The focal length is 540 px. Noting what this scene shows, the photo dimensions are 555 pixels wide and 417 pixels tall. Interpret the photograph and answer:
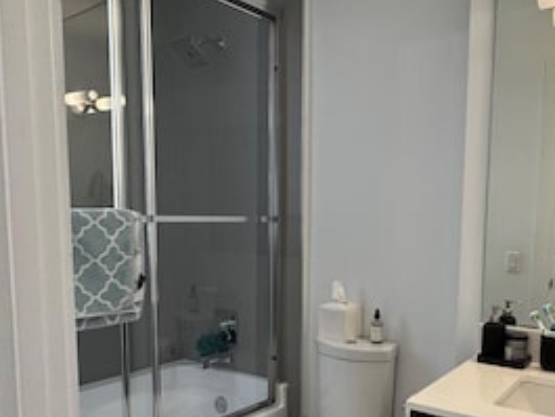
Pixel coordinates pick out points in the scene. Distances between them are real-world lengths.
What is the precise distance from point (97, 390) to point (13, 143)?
71.1 inches

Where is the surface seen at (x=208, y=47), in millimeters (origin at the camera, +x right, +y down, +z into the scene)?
(-297, -722, 2677)

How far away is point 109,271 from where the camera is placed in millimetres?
1931

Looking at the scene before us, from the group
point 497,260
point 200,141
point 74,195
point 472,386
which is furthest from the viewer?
point 200,141

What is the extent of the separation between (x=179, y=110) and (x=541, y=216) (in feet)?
5.34

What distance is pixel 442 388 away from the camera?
1.51 m

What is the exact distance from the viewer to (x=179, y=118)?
256cm

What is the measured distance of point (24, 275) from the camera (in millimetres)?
712

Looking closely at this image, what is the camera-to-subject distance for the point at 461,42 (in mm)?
2016

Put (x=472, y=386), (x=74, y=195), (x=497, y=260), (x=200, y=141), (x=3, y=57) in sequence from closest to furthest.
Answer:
(x=3, y=57) < (x=472, y=386) < (x=497, y=260) < (x=74, y=195) < (x=200, y=141)

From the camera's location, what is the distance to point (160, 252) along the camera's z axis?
7.50 ft

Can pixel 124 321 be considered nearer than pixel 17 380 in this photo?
No

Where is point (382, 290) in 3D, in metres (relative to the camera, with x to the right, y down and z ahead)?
(0.45, 0.35, 2.19)

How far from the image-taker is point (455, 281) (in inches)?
78.2

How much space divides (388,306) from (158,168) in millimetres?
1105

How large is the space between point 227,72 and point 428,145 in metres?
1.08

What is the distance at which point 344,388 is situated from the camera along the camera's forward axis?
207 cm

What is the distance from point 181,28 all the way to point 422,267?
57.2 inches

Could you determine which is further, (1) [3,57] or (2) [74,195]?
(2) [74,195]

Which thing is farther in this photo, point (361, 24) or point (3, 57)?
point (361, 24)

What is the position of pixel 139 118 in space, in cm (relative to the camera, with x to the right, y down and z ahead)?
(-52, -33, 225)

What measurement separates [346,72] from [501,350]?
1.30m

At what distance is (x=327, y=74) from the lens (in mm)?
2407
